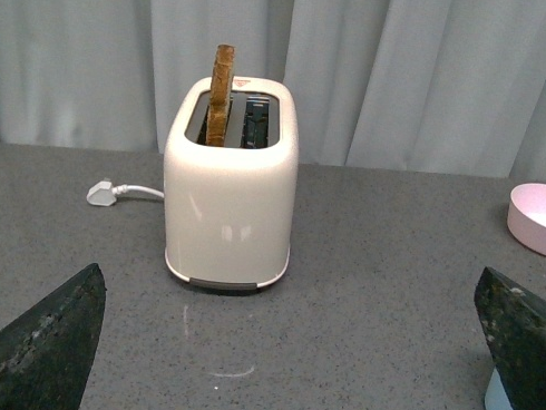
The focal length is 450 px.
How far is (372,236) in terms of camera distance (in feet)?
1.887

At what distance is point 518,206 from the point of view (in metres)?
0.622

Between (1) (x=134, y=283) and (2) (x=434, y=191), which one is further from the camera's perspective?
(2) (x=434, y=191)

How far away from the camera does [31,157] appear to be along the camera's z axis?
675 mm

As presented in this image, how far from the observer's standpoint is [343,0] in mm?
584

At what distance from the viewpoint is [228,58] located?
0.390 metres

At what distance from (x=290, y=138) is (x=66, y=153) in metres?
0.441

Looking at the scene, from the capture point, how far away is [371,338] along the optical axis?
439 millimetres

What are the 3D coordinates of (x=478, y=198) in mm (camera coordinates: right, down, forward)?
(304, -9, 677)

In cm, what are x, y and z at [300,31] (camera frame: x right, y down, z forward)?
(3.6, -23.1, 59.4)

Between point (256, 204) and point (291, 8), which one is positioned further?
point (291, 8)

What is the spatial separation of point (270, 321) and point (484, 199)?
41.0 cm

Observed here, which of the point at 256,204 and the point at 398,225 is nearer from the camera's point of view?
the point at 256,204

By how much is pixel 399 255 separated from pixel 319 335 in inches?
6.71

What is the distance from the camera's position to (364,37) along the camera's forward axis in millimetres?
622

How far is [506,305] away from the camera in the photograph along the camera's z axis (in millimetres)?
91

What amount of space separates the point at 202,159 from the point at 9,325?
31.5 cm

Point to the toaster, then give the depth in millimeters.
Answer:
[228, 191], 391 millimeters
